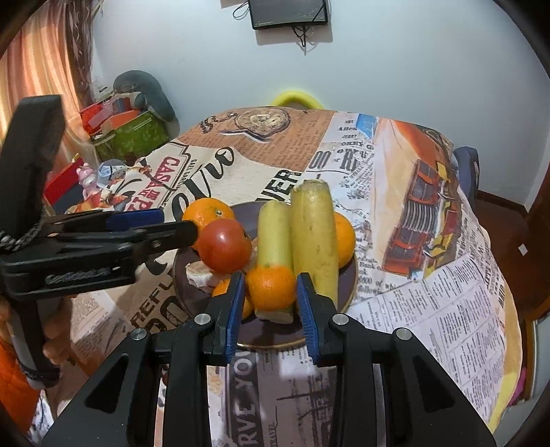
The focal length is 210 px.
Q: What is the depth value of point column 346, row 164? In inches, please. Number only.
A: 13.0
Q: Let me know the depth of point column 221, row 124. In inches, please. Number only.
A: 17.7
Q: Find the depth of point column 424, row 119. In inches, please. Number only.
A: 33.9
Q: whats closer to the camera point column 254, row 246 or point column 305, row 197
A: point column 305, row 197
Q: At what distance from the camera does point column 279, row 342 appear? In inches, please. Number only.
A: 6.0
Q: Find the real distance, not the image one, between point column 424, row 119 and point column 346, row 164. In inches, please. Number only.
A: 42.1
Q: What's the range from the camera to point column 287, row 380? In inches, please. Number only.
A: 5.6
